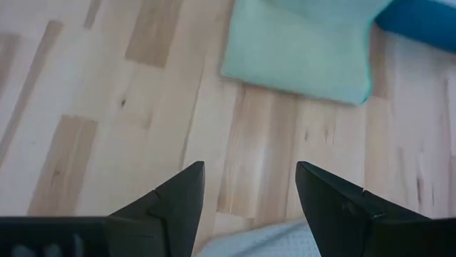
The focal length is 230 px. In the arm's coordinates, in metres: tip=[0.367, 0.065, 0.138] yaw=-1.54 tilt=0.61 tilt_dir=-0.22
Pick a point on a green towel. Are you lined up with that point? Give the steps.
Green towel: at (306, 50)
Where the gripper would land if lowered vertically: (216, 176)
Gap right in the picture ≈ 0.117 m
Gap up in the picture ≈ 0.163 m
Picture right, in the arm's axes = (cos(yaw), sin(yaw)) = (cos(-1.54), sin(-1.54)) = (0.031, -1.000)
Picture up, in the arm's axes = (-sin(yaw), cos(yaw)) = (1.000, 0.031)
Move = gap right × picture right + gap up × picture up = 0.117 × (0.031, -1.000) + 0.163 × (1.000, 0.031) = (0.167, -0.112) m
Goal = tip + move = (0.367, 0.065) + (0.167, -0.112) = (0.534, -0.047) m
Length of the move = √(0.167² + (-0.112)²) = 0.201 m
Lined up (within 0.02 m)? 0.201 ≥ 0.02, so no
